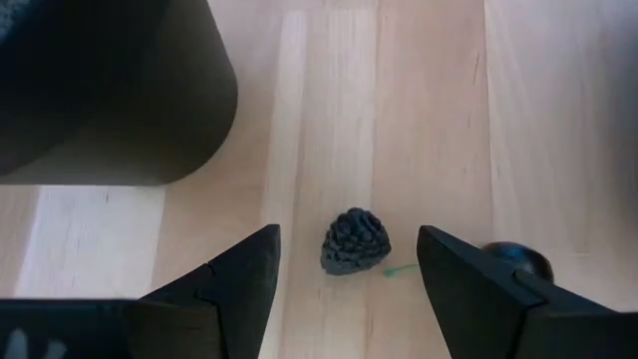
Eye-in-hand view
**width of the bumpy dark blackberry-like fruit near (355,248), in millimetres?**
26 millimetres

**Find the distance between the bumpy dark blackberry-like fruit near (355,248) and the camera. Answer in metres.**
0.11 metres

